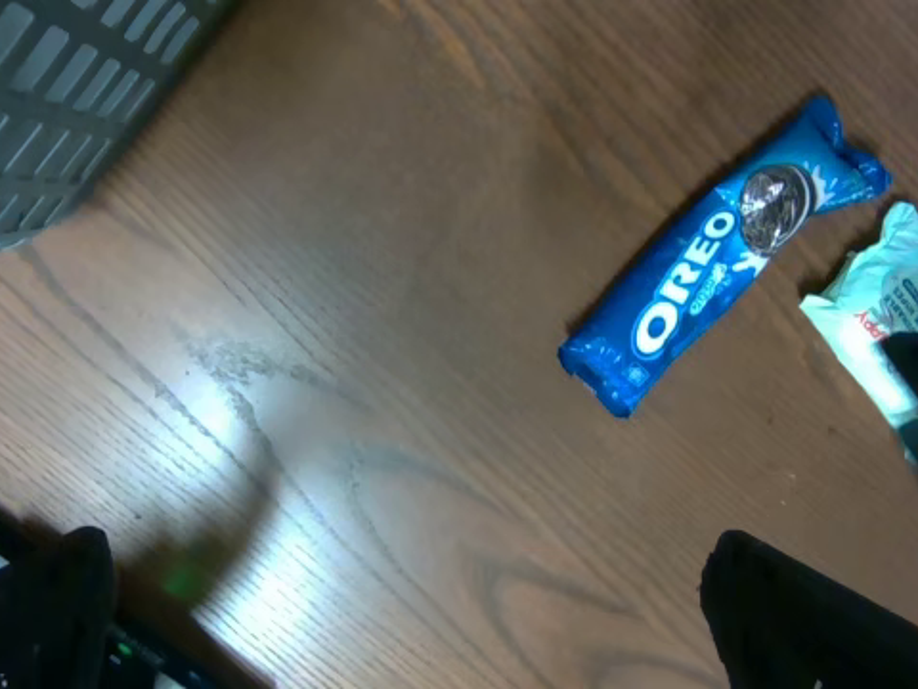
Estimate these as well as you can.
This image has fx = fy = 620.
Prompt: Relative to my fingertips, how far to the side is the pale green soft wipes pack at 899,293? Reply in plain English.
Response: Close to 11.1 inches right.

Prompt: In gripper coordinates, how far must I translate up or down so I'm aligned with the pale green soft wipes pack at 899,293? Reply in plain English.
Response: It's 2.2 inches down.

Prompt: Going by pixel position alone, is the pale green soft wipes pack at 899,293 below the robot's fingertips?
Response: No.

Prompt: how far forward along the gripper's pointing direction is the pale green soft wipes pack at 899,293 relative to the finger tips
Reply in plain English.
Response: 10.2 inches or so.

